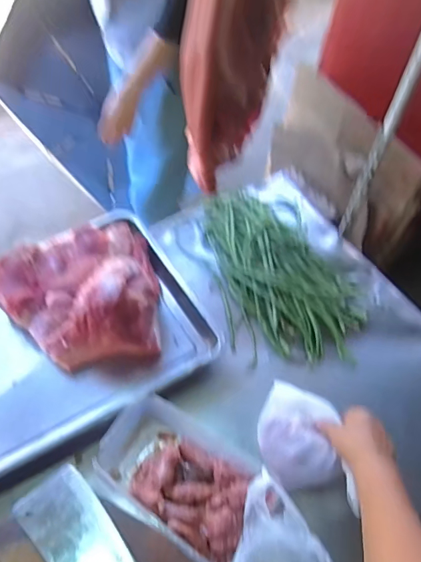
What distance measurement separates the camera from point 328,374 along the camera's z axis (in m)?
0.738

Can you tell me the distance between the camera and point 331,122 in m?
1.615

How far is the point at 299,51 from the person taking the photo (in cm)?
251.5

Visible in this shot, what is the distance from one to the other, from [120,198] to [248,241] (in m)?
1.121

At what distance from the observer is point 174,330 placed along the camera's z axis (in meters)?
0.778

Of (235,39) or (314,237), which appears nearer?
(235,39)

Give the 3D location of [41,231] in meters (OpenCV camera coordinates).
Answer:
(-0.798, -0.201, 2.038)

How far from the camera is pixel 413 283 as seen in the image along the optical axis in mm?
1970

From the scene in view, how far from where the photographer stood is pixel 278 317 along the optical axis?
778 millimetres

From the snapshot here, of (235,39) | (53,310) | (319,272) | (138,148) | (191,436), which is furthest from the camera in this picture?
(138,148)

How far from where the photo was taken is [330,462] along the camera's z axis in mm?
568

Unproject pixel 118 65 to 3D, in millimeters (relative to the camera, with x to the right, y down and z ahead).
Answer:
(-242, -527, 1208)

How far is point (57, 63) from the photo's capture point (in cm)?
185.2

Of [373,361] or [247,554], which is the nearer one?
[247,554]

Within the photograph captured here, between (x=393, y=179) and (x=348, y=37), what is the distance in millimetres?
486

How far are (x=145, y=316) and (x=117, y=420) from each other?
0.183m

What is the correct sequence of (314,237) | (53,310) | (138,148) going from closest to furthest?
(53,310) < (314,237) < (138,148)

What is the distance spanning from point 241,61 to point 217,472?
19.87 inches

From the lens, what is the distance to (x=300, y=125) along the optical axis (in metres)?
1.718

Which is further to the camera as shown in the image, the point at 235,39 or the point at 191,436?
the point at 191,436

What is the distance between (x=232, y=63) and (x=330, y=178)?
128.4 centimetres

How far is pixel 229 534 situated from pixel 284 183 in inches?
29.76

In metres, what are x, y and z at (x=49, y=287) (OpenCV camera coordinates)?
(-0.288, 0.021, 0.753)
